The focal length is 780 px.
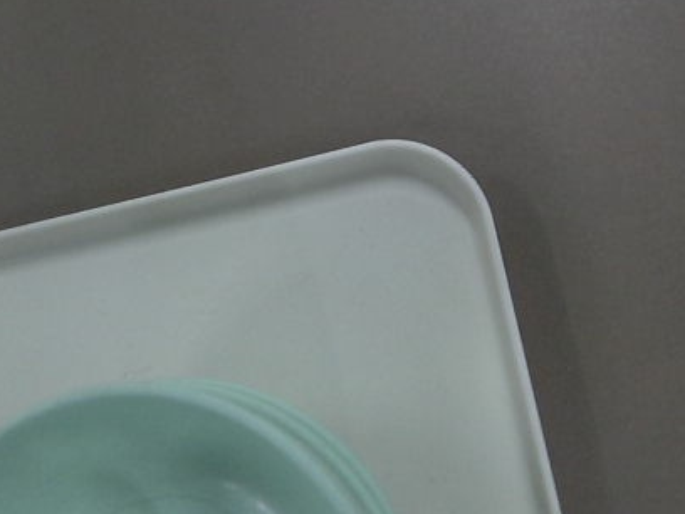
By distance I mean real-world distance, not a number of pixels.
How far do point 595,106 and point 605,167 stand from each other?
2.1 centimetres

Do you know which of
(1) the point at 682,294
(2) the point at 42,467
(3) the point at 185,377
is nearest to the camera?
(2) the point at 42,467

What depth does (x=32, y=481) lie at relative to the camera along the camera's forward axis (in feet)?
0.739

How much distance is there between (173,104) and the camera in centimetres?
28.8

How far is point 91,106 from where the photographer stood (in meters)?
0.294

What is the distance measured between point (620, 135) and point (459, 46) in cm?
6.4

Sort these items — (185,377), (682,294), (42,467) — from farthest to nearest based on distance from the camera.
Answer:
(185,377) → (682,294) → (42,467)

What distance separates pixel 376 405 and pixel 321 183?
7.8 cm

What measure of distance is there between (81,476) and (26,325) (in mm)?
78

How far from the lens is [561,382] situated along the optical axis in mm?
257

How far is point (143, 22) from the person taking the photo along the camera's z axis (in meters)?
0.294

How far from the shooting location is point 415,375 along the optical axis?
0.862 ft

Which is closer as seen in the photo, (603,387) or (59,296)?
(603,387)

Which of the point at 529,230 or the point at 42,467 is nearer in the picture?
the point at 42,467

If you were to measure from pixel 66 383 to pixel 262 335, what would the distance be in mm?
74

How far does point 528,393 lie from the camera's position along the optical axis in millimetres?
250

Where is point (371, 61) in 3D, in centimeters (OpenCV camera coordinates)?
(1.1, -7.1, 27.7)

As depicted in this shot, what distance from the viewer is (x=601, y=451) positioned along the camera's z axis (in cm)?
25.3

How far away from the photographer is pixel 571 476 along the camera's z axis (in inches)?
9.99

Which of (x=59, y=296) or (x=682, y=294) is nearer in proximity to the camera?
(x=682, y=294)

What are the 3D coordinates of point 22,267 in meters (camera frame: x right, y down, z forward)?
(-0.118, 0.004, 0.291)

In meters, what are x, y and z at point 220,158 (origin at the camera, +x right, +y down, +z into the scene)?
(-0.044, -0.036, 0.284)

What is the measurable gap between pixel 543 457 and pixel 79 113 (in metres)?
0.206
